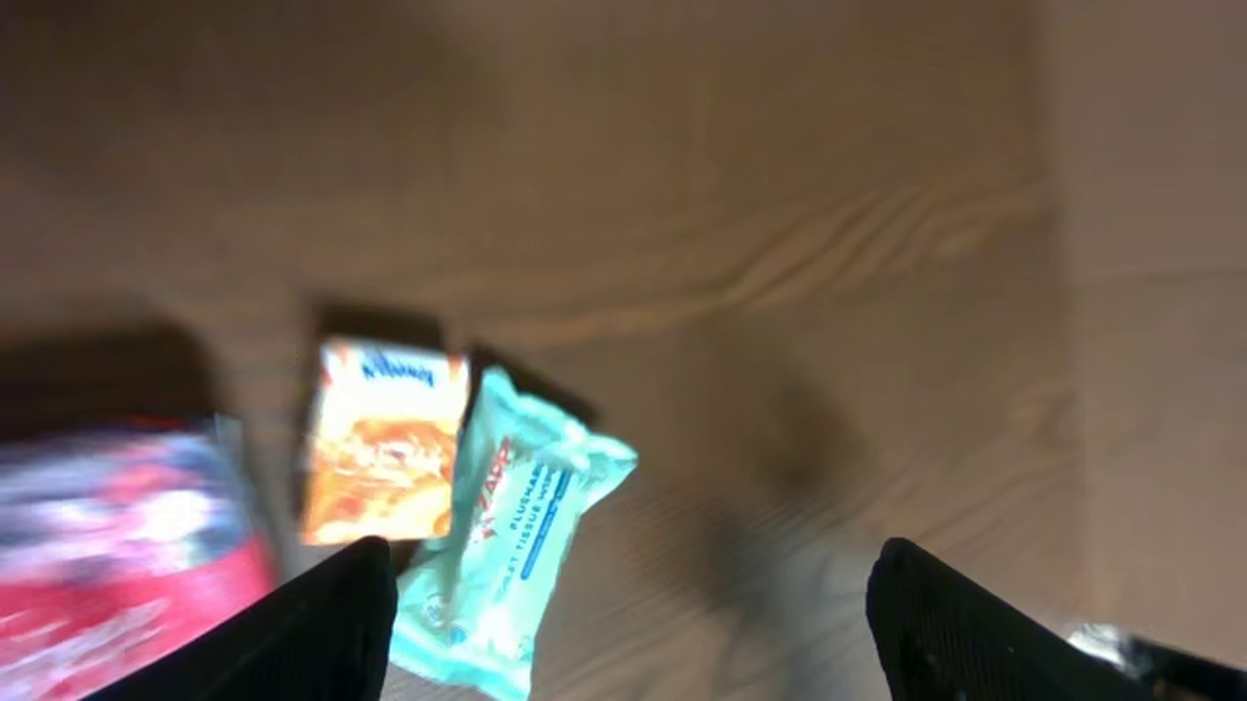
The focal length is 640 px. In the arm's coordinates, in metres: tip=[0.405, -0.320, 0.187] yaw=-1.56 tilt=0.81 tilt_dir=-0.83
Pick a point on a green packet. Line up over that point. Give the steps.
Green packet: pixel (538, 468)
Going straight down, the gripper lands at: (344, 461)
Gap right in the image ≈ 0.074 m
Gap up in the image ≈ -0.007 m
Image right, in the arm's axes = (cos(yaw), sin(yaw)) = (cos(-1.56), sin(-1.56)) = (0.011, -1.000)
Image up, in the arm's axes = (-sin(yaw), cos(yaw)) = (1.000, 0.011)
Move = gap right * image right + gap up * image up = 0.074 * (0.011, -1.000) + (-0.007) * (1.000, 0.011) = (-0.006, -0.074) m
New position = tip + move = (0.405, -0.320) + (-0.006, -0.074) = (0.399, -0.394) m
Length of the move = sqrt((-0.006)^2 + (-0.074)^2) = 0.074 m
Lined up before the move (within 0.02 m)? 0.074 >= 0.02, so no
